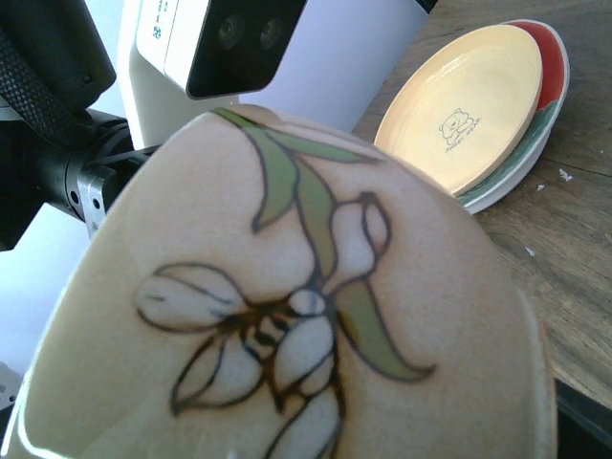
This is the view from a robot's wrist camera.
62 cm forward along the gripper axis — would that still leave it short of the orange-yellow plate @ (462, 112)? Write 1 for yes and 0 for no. 0
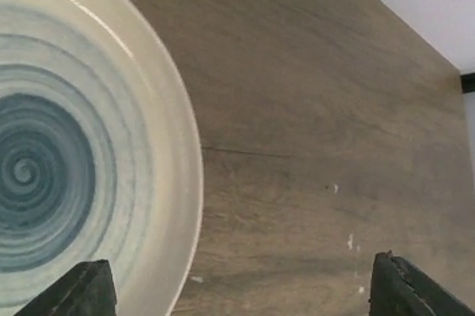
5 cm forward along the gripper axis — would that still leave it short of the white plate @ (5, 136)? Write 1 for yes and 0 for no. 1
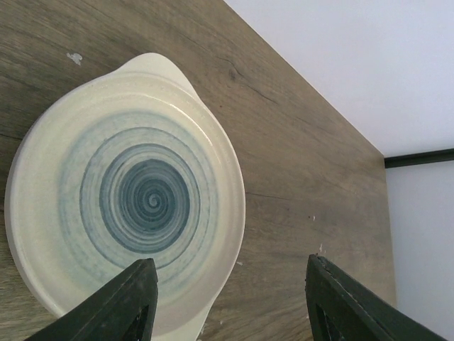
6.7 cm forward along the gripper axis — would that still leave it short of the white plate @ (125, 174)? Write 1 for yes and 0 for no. 1
